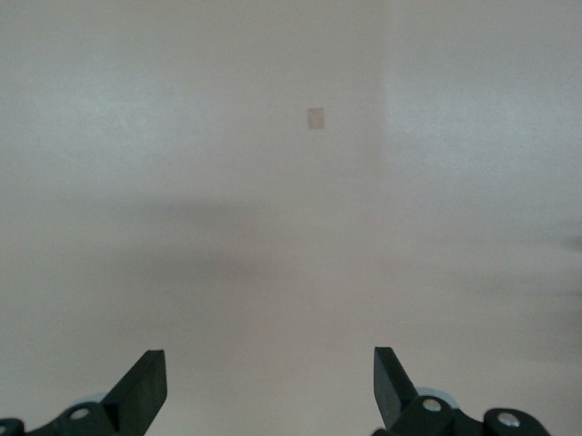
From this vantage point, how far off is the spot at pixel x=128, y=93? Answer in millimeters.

535 millimeters from the camera.

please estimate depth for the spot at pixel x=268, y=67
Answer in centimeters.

50.8 centimeters, roughly.

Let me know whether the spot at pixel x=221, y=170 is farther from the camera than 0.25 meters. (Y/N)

Y

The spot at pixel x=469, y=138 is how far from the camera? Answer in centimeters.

Somewhere near 49.5 centimeters.

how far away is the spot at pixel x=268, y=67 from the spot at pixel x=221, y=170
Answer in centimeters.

Approximately 16.5 centimeters.

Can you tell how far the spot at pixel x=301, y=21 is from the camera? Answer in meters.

I'd say 0.493 meters.

